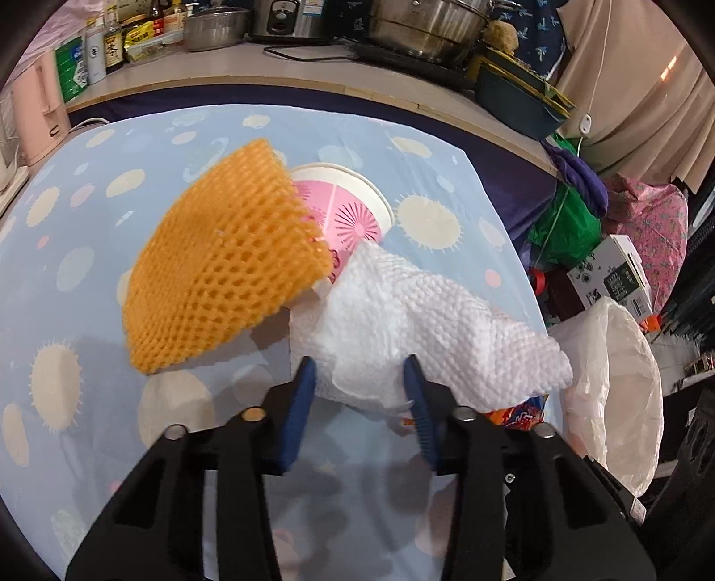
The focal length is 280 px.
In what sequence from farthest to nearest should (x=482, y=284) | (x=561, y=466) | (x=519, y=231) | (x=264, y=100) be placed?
(x=519, y=231) → (x=264, y=100) → (x=482, y=284) → (x=561, y=466)

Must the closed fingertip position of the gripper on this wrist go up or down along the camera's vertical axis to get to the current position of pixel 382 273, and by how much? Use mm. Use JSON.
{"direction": "up", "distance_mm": 42}

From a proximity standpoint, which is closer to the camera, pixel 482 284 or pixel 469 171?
pixel 482 284

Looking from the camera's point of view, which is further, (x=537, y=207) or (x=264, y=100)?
(x=537, y=207)

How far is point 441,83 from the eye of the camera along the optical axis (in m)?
0.469

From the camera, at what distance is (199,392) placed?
12.6 centimetres

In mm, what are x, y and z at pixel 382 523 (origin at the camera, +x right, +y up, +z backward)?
(13, -130, -112)

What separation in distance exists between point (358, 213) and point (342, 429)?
124 mm

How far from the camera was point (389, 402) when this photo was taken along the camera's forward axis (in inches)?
4.38

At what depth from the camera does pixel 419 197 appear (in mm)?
252

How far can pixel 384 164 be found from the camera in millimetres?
267

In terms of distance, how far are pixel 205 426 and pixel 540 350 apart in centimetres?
16.7

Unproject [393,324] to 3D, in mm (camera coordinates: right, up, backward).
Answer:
(15, -14, -115)

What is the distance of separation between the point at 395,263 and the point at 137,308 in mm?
141

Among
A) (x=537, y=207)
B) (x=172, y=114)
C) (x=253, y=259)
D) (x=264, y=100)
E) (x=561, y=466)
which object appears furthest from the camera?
(x=537, y=207)

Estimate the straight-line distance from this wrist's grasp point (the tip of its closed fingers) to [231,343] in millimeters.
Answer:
75

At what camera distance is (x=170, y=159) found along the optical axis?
0.210 meters

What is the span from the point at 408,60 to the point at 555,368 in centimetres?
62.2

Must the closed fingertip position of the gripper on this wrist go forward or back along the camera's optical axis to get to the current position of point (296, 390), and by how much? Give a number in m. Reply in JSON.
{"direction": "back", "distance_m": 0.042}

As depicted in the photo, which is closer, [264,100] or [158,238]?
[158,238]

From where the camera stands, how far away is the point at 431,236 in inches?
9.04

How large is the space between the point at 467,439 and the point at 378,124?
0.370 meters

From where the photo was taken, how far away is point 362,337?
11.5cm

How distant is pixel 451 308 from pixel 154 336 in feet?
0.481

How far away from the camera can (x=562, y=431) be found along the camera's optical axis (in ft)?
0.549

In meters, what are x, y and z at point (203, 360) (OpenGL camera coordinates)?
(-0.088, -0.040, -0.135)

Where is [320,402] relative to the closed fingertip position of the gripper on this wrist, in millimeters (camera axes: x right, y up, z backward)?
(-20, -27, -11)
